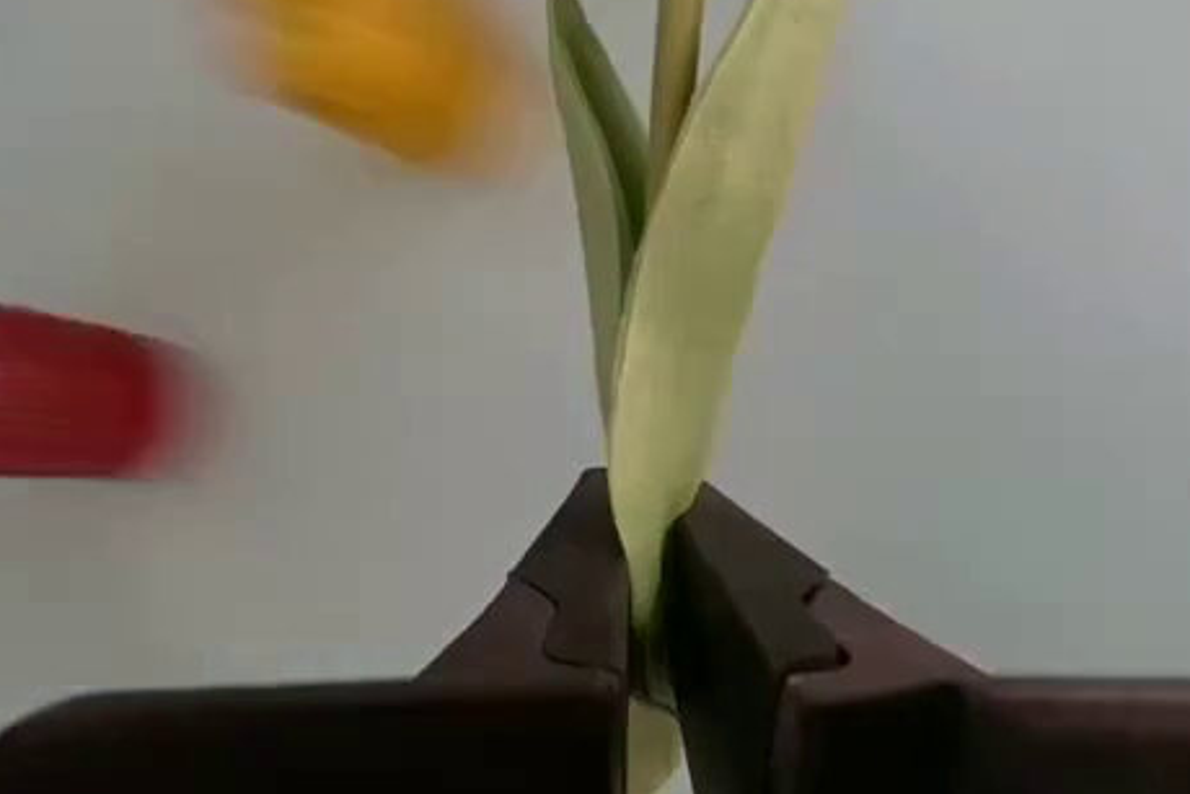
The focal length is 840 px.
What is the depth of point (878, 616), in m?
0.068
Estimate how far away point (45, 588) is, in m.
0.332
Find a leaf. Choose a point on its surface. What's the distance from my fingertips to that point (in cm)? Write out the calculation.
Where the fingertips would meet: pixel (664, 506), depth ~ 10.9 cm
Leaf: pixel (717, 205), depth ~ 9.1 cm
Ahead = object depth - fingertip depth = 9.1 - 10.9 = -1.8 cm
Right of the fingertips ~ 0.4 cm
Down from the fingertips ~ -3.6 cm
Distance = sqrt(ahead**2 + right**2 + down**2) = sqrt((-1.8)**2 + 0.4**2 + (-3.6)**2) = 4.0 cm
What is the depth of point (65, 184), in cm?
35.8
